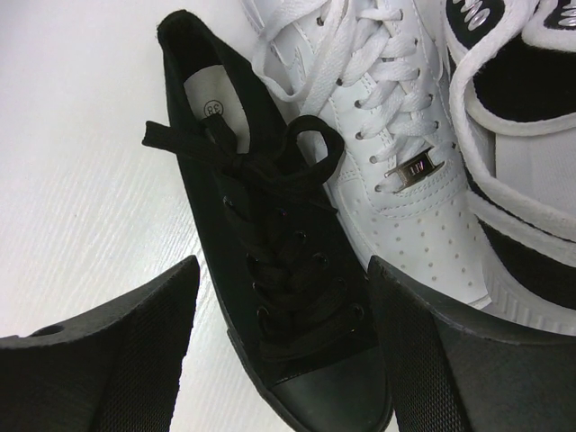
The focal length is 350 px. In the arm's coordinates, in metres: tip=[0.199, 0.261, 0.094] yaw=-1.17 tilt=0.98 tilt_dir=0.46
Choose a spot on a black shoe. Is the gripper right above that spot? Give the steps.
Black shoe: pixel (286, 272)
Where the gripper would land: (287, 264)
Offset right in the picture: about -0.001 m
Offset up in the picture: about -0.004 m
Picture right, in the arm's axes = (cos(yaw), sin(yaw)) = (cos(-1.17), sin(-1.17)) = (0.390, -0.921)
Picture up, in the arm's axes = (-sin(yaw), cos(yaw)) = (0.921, 0.390)
Move = offset right * picture right + offset up * picture up = -0.001 * (0.390, -0.921) + (-0.004) * (0.921, 0.390) = (-0.004, -0.001) m
Goal = tip + move = (0.199, 0.261) + (-0.004, -0.001) = (0.195, 0.260) m
Distance to move = sqrt((-0.004)^2 + (-0.001)^2) = 0.004 m
Lined up (within 0.02 m)? 0.004 < 0.02, so yes
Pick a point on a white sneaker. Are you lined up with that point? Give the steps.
White sneaker: pixel (361, 60)
Where the gripper would land: (287, 264)
Offset right in the picture: about 0.035 m
Offset up in the picture: about 0.085 m
Picture right, in the arm's axes = (cos(yaw), sin(yaw)) = (cos(-1.17), sin(-1.17)) = (0.390, -0.921)
Picture up, in the arm's axes = (-sin(yaw), cos(yaw)) = (0.921, 0.390)
Move = offset right * picture right + offset up * picture up = 0.035 * (0.390, -0.921) + 0.085 * (0.921, 0.390) = (0.092, 0.001) m
Goal = tip + move = (0.199, 0.261) + (0.092, 0.001) = (0.291, 0.262) m
Distance to move = sqrt(0.092^2 + 0.001^2) = 0.092 m
Lined up (within 0.02 m)? 0.092 >= 0.02, so no
